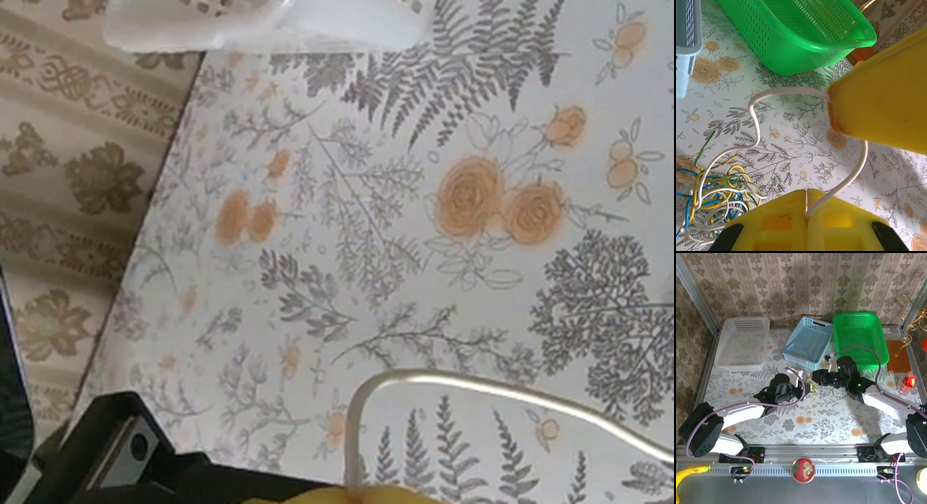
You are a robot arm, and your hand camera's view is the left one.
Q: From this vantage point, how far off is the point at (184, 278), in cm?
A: 55.9
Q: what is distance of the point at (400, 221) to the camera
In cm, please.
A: 39.1
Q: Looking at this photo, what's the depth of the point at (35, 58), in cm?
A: 64.3
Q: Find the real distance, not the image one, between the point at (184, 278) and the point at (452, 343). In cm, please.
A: 27.1
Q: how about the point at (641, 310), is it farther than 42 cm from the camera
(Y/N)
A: N.
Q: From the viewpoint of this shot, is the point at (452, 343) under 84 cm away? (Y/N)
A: Y.
